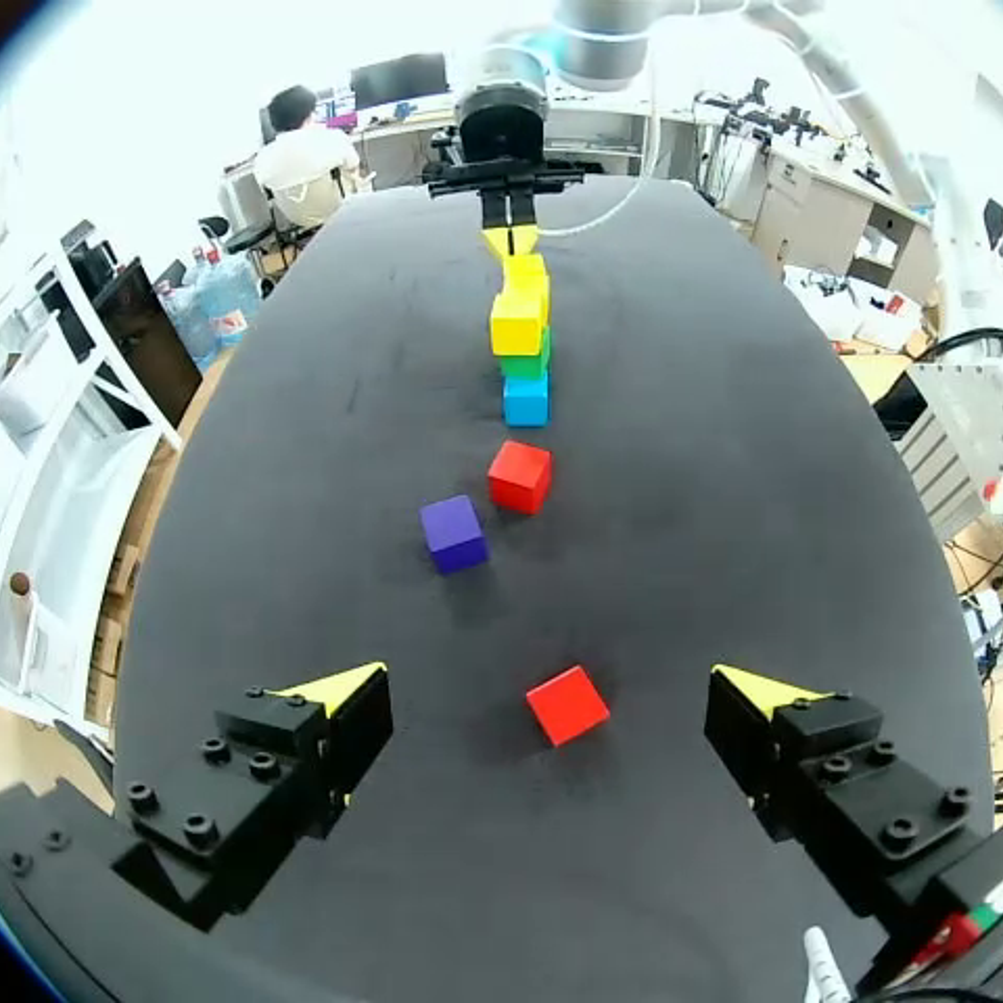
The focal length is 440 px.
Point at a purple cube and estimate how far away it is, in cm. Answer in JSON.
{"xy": [454, 538], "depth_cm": 24.0}
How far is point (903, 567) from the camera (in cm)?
26.1
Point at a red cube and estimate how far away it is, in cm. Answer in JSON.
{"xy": [519, 471], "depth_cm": 26.4}
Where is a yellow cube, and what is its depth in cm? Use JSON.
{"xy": [519, 312], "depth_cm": 25.4}
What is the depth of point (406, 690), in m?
0.222
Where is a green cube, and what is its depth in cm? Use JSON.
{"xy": [519, 366], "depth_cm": 29.2}
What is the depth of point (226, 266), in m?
1.357
